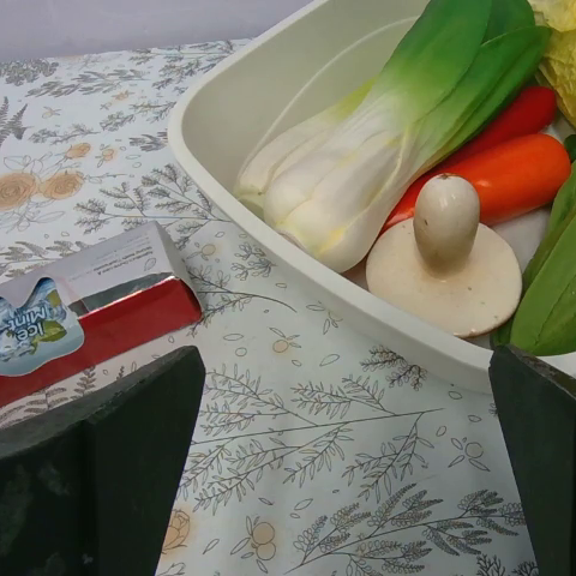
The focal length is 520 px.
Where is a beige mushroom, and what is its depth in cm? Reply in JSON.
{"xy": [444, 258], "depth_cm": 24.6}
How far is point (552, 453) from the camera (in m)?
0.11
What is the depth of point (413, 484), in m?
0.24
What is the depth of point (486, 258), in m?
0.26
